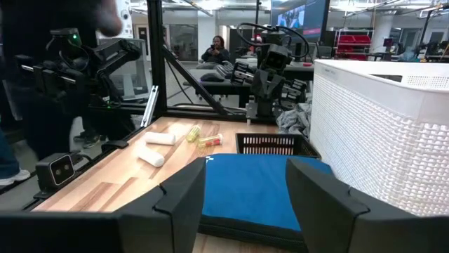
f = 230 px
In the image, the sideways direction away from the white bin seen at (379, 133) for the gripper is left.
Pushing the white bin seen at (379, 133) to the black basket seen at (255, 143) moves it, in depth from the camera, farther
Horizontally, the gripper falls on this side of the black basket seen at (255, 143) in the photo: left
